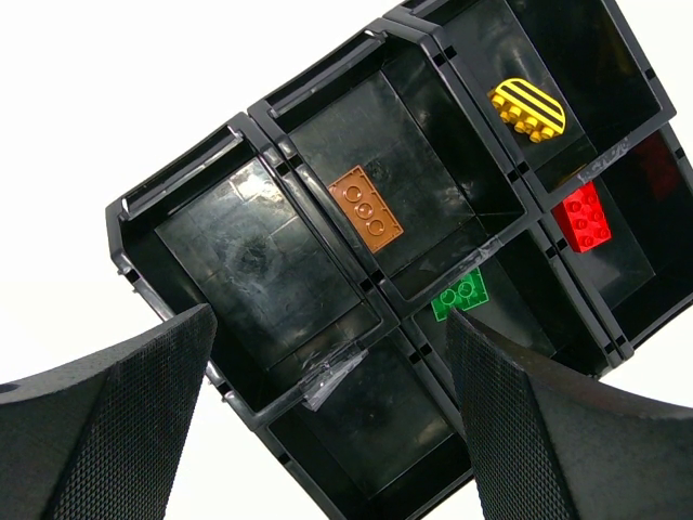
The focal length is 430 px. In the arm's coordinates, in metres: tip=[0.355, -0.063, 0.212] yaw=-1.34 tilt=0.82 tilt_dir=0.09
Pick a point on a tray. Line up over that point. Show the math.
Tray: pixel (184, 179)
Spot straight below the gripper: (303, 267)
Gap right in the image ≈ -0.083 m
Gap up in the image ≈ 0.064 m
Image right, in the arm's axes = (cos(yaw), sin(yaw)) = (cos(-1.34), sin(-1.34)) = (0.229, -0.973)
Image up, in the arm's axes = (-sin(yaw), cos(yaw)) = (0.973, 0.229)
Move = gap right × image right + gap up × image up = -0.083 × (0.229, -0.973) + 0.064 × (0.973, 0.229) = (0.043, 0.095) m
Target = tip + move = (0.355, -0.063) + (0.043, 0.095) = (0.398, 0.032) m
Distance to move = √(0.043² + 0.095²) = 0.104 m
Lined up already (within 0.02 m)? 0.104 ≥ 0.02, so no
